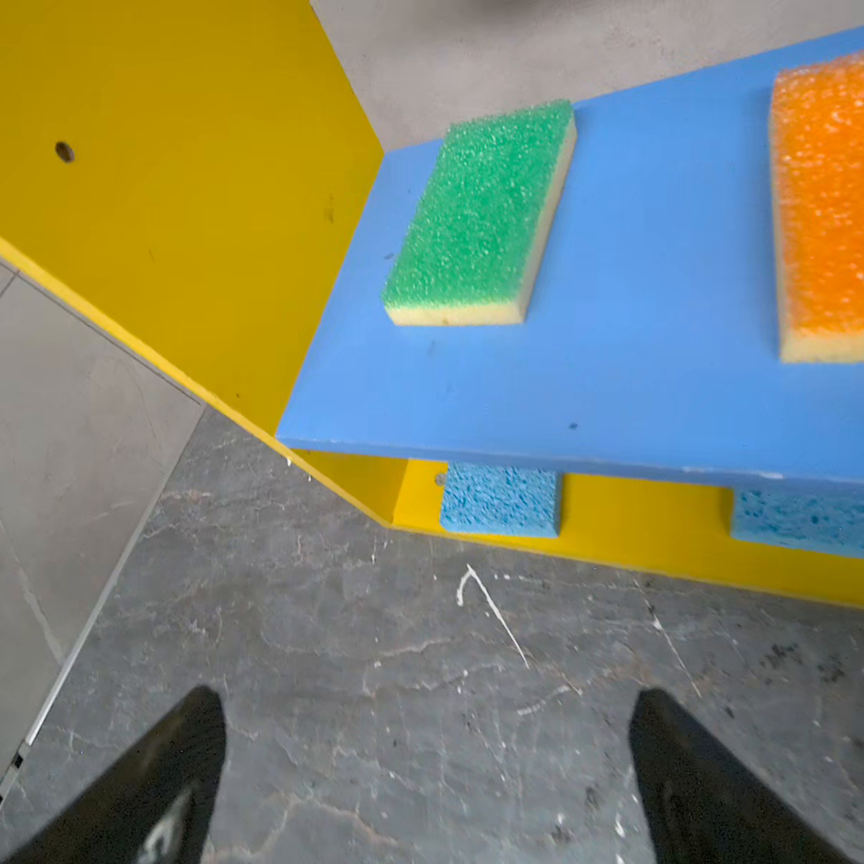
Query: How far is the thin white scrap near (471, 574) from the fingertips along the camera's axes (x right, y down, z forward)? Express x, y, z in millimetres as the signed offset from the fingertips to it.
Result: 29, 38, 231
